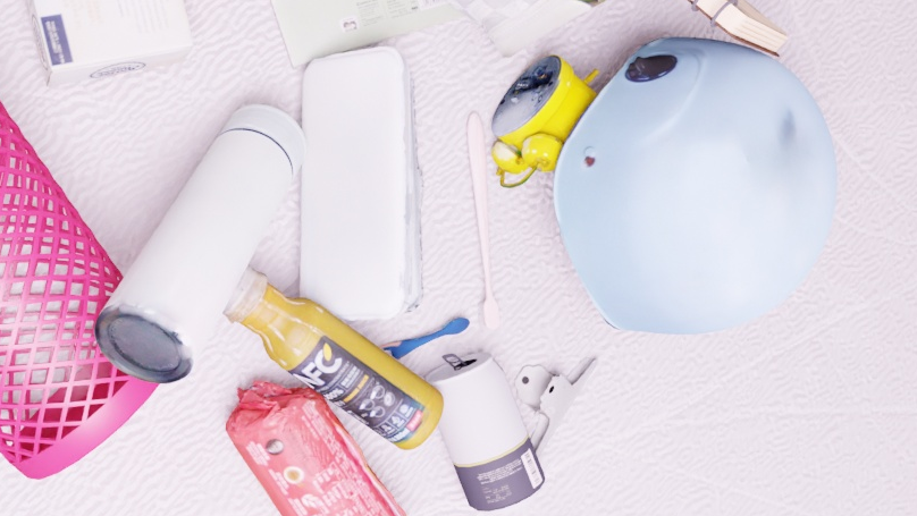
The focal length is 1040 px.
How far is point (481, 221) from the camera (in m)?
0.855
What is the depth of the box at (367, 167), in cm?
83.0
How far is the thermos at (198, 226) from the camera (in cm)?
71.1
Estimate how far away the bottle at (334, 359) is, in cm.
75.9
